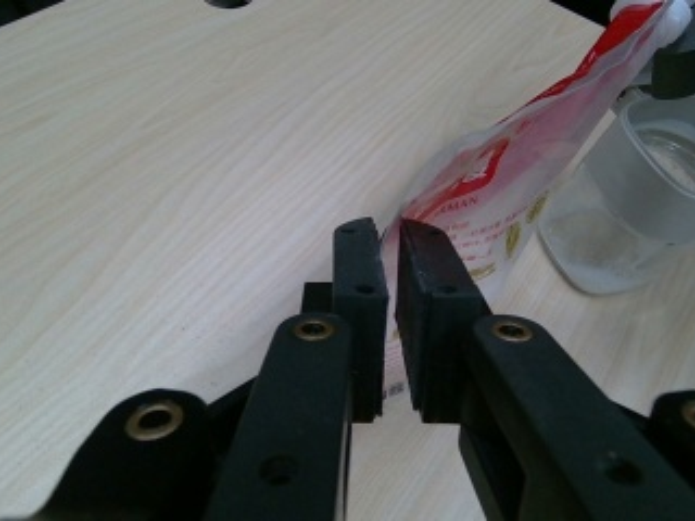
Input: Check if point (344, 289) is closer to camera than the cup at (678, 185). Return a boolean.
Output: true
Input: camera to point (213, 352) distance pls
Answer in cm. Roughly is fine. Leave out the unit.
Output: 26
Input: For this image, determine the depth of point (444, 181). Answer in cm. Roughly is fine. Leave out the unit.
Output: 12
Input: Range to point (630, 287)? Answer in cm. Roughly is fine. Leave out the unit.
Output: 31
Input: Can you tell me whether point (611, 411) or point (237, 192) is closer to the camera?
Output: point (611, 411)
